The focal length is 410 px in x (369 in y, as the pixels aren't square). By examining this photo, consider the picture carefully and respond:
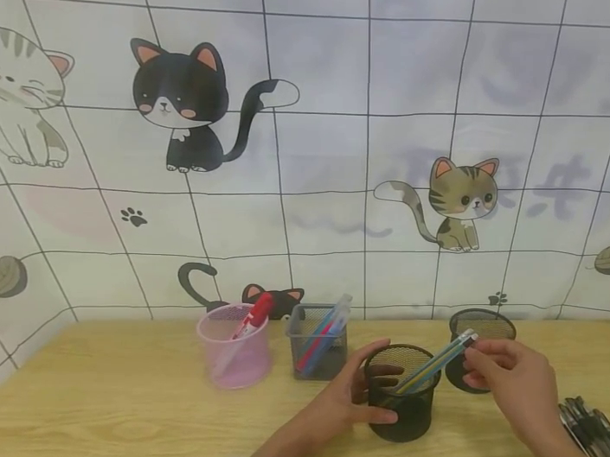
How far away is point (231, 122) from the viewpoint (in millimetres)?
550

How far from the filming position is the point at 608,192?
540 millimetres

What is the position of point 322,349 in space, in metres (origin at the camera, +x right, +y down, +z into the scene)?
(0.025, 0.190, 0.582)

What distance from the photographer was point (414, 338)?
649 mm

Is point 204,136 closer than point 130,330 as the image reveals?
Yes

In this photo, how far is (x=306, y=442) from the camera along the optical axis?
45.0 cm

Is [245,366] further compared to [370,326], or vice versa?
[370,326]

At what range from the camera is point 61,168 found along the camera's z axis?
599 mm

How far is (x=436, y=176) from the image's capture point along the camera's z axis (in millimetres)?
571

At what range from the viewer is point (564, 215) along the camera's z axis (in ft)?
1.884

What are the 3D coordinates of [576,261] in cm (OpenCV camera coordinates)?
(44.1, 6.0, 59.8)

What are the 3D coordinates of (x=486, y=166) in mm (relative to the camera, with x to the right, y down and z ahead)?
(256, -100, 552)

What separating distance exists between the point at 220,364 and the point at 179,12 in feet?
1.578

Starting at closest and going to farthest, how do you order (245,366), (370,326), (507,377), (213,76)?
(507,377) < (213,76) < (245,366) < (370,326)

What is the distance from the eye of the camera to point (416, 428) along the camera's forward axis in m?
0.478

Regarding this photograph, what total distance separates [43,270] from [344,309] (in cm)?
46.0

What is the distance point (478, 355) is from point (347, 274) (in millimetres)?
294

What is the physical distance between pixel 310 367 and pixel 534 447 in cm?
32.1

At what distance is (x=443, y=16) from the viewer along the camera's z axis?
0.463 metres

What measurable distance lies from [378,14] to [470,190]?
0.913ft

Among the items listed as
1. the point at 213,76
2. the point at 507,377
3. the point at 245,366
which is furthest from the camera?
the point at 245,366

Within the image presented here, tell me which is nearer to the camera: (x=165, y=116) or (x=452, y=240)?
(x=165, y=116)

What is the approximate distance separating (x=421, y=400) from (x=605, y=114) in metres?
0.496
